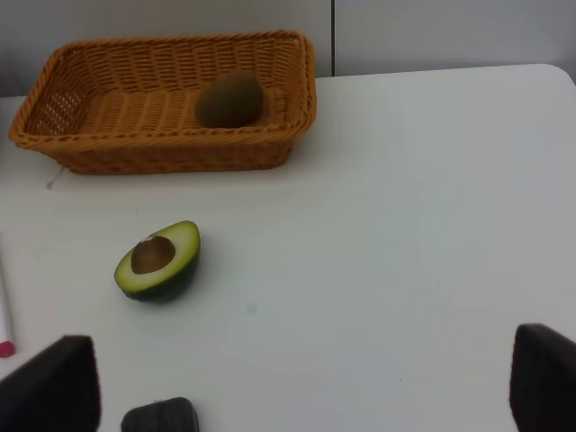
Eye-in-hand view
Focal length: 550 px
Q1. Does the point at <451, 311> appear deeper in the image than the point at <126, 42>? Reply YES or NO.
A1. NO

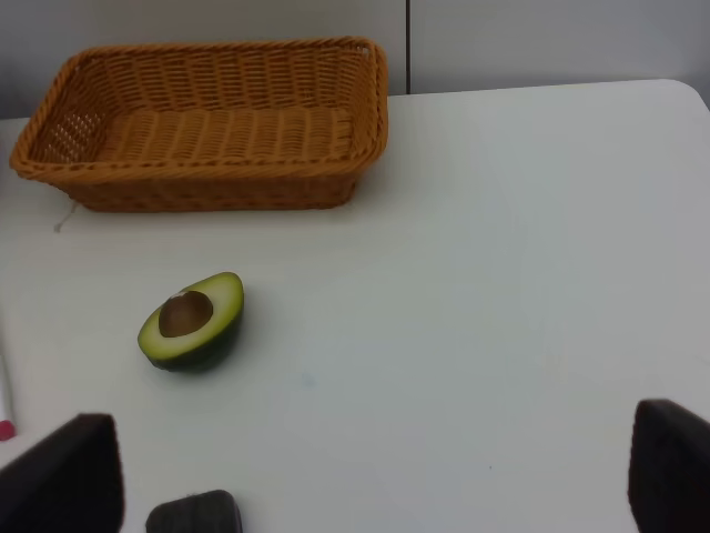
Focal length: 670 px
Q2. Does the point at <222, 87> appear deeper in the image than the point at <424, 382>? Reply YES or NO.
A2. YES

